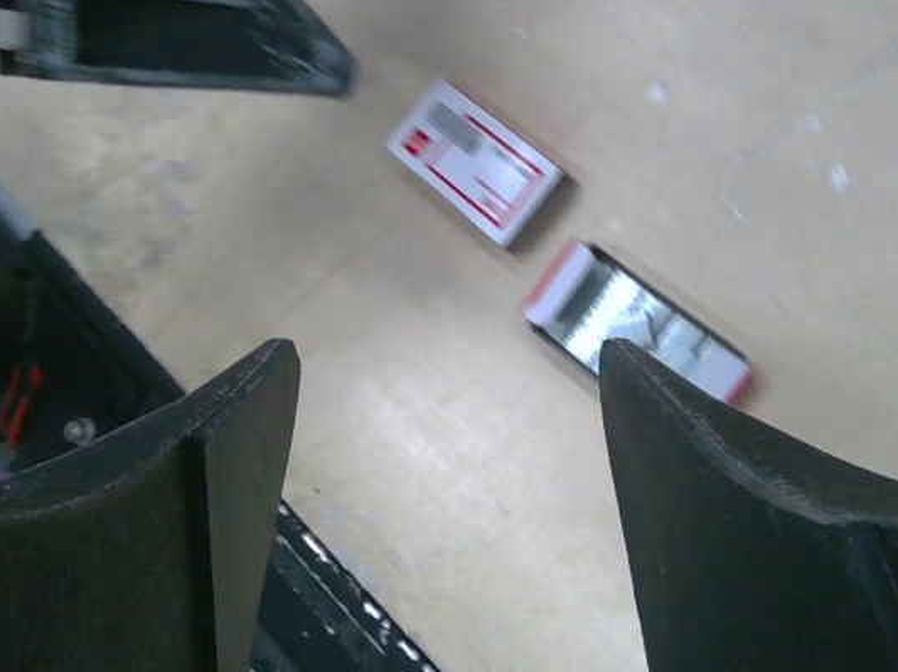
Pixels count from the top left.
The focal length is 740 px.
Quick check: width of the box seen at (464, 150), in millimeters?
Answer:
Somewhere near 37 millimeters.
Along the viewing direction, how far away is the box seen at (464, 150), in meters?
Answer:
Approximately 0.288 meters.
